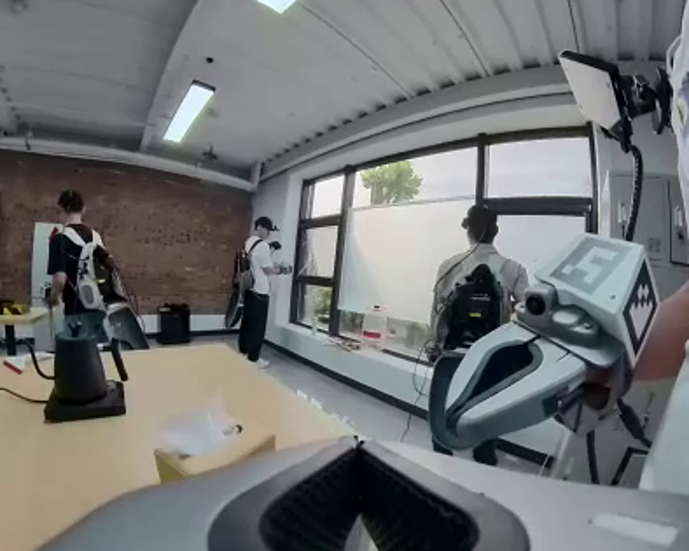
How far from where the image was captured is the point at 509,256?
78.31 inches

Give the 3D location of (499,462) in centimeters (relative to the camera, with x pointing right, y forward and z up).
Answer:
(110.9, 141.2, -131.0)

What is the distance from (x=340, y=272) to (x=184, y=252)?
246.3 cm

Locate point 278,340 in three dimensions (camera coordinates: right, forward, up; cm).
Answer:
(-97.6, 375.2, -94.1)

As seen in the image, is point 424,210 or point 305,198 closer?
point 424,210

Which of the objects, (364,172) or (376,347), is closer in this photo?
(376,347)

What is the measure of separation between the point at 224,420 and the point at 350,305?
2814 mm

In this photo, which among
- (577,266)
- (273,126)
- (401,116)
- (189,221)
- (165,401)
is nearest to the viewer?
(577,266)

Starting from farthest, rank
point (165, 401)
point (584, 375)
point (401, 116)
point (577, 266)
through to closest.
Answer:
1. point (401, 116)
2. point (165, 401)
3. point (577, 266)
4. point (584, 375)

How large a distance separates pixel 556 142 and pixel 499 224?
2.970ft

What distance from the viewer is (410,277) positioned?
2.649 meters

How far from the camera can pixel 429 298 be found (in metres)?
2.467

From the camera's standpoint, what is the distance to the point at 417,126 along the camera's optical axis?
2.392 m

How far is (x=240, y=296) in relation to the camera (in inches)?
114.37

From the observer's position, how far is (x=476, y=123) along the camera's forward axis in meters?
2.063

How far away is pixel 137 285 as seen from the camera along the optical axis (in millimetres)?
3248

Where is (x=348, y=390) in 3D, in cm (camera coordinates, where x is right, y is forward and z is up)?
(3.9, 259.3, -121.2)

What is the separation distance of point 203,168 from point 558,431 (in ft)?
16.512

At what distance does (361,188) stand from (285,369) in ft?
7.987

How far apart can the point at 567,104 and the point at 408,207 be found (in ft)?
5.662

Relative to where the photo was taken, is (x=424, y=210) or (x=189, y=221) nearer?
(x=424, y=210)

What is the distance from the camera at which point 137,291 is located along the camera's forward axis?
324.4 centimetres

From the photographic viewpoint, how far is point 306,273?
3.913m
